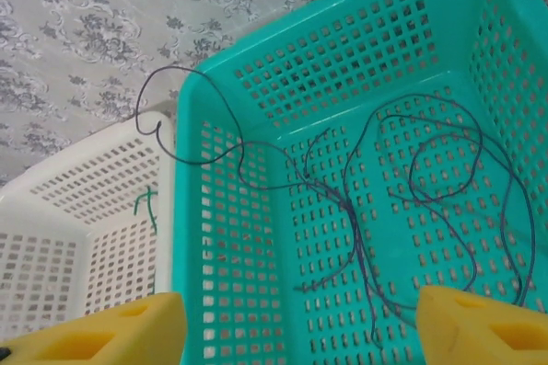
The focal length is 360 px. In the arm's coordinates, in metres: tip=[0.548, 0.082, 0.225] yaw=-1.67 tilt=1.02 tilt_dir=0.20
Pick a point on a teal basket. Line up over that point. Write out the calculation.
Teal basket: at (189, 253)
Where the gripper would land: (426, 344)
Error right in the image ≈ -0.129 m
Error up in the image ≈ 0.057 m
Image right, in the arm's axes = (cos(yaw), sin(yaw)) = (cos(-1.67), sin(-1.67)) = (-0.099, -0.995)
Image up, in the arm's axes = (-sin(yaw), cos(yaw)) = (0.995, -0.099)
Move = error right · image right + error up · image up = -0.129 · (-0.099, -0.995) + 0.057 · (0.995, -0.099) = (0.069, 0.123) m
New position = tip + move = (0.548, 0.082) + (0.069, 0.123) = (0.617, 0.205) m
Distance to move = √(0.069² + 0.123²) = 0.141 m
Already lined up (within 0.02 m)? 0.141 ≥ 0.02, so no
